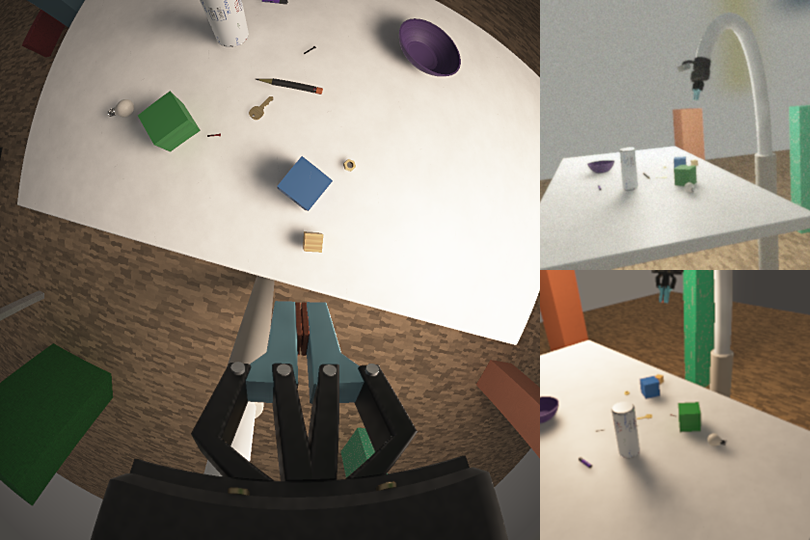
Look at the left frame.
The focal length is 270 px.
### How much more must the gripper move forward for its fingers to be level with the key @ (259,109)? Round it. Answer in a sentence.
Along the gripper's pointing direction, the key @ (259,109) lies ahead of the fingertips by 32 centimetres.

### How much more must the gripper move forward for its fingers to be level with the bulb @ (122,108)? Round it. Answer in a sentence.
Along the gripper's pointing direction, the bulb @ (122,108) lies ahead of the fingertips by 30 centimetres.

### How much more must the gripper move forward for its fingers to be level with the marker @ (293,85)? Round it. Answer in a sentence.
Along the gripper's pointing direction, the marker @ (293,85) lies ahead of the fingertips by 32 centimetres.

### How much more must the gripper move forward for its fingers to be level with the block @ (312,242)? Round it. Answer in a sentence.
Along the gripper's pointing direction, the block @ (312,242) lies ahead of the fingertips by 24 centimetres.

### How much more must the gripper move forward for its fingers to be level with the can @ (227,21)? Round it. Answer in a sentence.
Along the gripper's pointing direction, the can @ (227,21) lies ahead of the fingertips by 28 centimetres.

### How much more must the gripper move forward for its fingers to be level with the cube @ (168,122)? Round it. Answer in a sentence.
Along the gripper's pointing direction, the cube @ (168,122) lies ahead of the fingertips by 26 centimetres.

